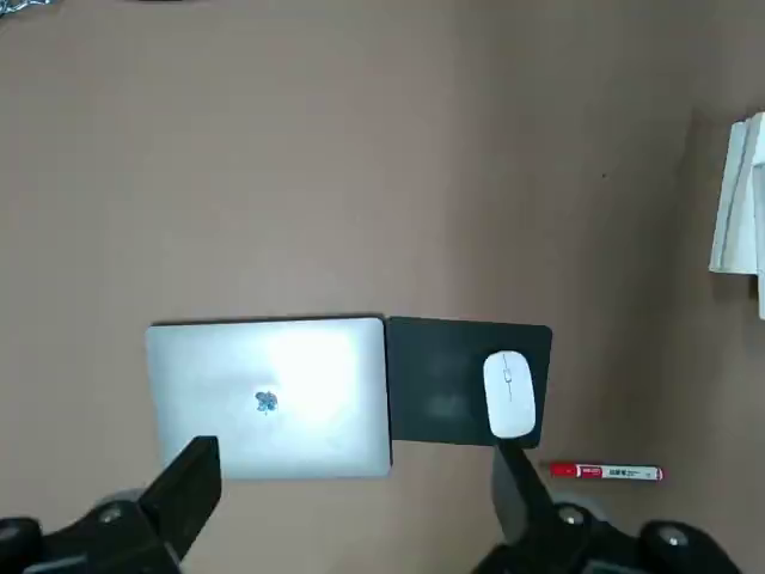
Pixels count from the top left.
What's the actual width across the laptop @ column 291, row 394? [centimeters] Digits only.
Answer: 21.3
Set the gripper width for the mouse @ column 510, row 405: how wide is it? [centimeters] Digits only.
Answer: 5.6
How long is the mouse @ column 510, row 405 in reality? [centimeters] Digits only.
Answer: 11.1
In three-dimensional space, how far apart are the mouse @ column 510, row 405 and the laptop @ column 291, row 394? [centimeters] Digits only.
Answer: 27.5
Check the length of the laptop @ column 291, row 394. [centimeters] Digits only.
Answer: 30.3
